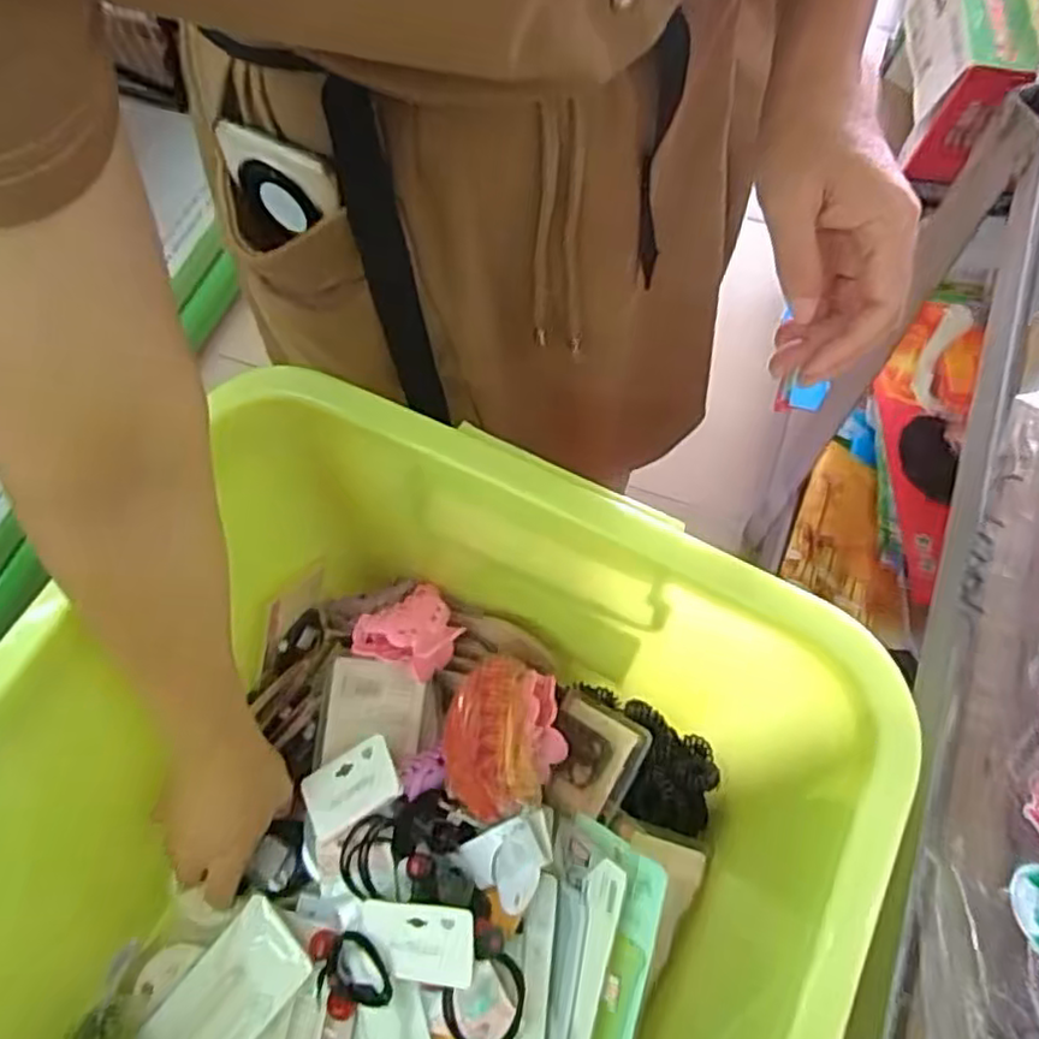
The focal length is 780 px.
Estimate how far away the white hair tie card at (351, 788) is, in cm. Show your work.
Endpoints: (305, 819), (394, 762)
Actual size ≈ 6.7 cm
Apparent size = √((394 − 305)² + (819 − 762)²) = 106 px
Distance = focal length × actual size / apparent size = 780 × 6.7 / 106 = 49.3 cm
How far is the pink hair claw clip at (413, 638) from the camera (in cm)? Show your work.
Endpoints: (357, 618), (453, 654)
Actual size ≈ 7.1 cm
Apparent size = √((453 − 357)² + (654 − 618)²) = 103 px
Distance = focal length × actual size / apparent size = 780 × 7.1 / 103 = 53.8 cm
